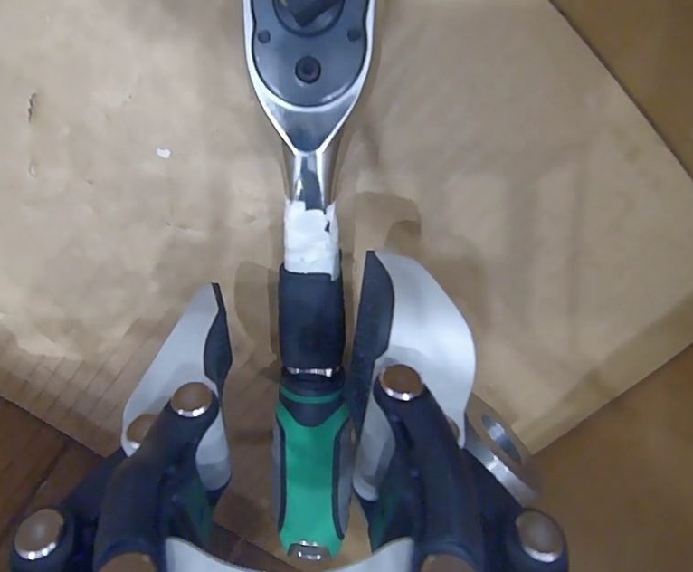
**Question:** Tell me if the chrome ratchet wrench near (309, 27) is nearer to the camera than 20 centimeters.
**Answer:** yes

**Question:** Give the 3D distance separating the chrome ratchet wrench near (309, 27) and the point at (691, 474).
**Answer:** roughly 17 centimeters

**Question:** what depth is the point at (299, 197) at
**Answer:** roughly 13 centimeters

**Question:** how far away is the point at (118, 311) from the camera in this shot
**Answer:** roughly 16 centimeters

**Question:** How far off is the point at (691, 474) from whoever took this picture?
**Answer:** roughly 14 centimeters

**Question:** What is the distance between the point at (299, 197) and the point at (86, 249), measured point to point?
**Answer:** roughly 8 centimeters

